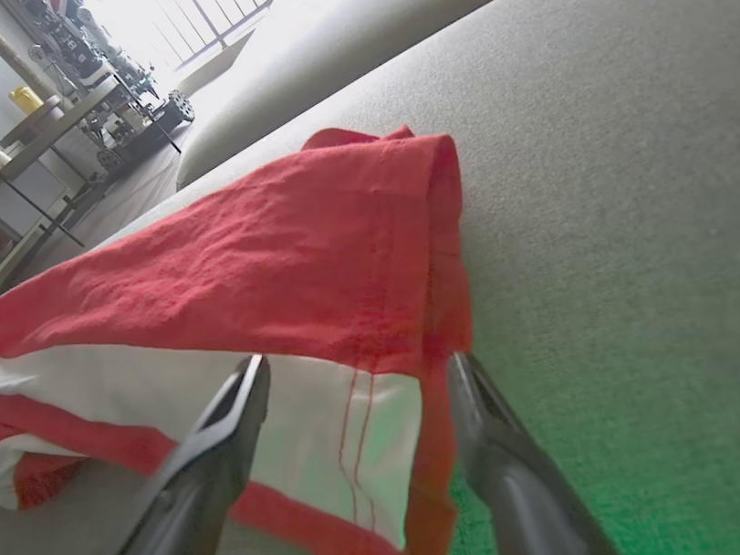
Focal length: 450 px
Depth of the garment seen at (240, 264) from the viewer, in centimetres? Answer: 14.3 cm.
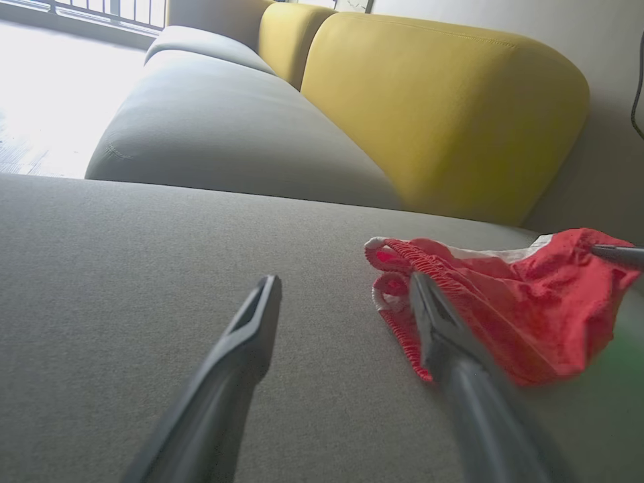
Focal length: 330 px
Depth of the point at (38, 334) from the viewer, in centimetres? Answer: 18.3 cm.
